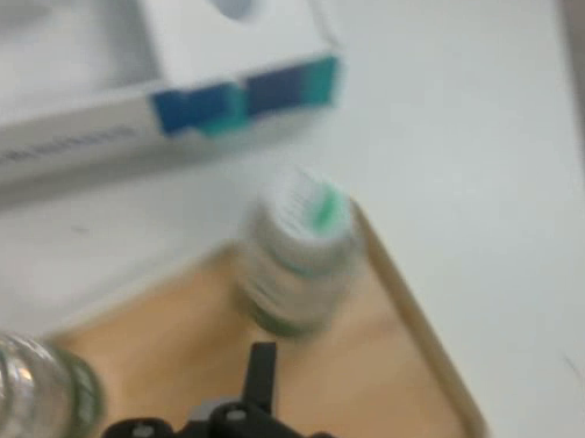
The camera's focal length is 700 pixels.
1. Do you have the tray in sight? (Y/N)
Y
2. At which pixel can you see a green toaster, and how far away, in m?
green toaster not found
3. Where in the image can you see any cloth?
no cloth in this image
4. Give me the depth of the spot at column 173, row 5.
roughly 0.429 m
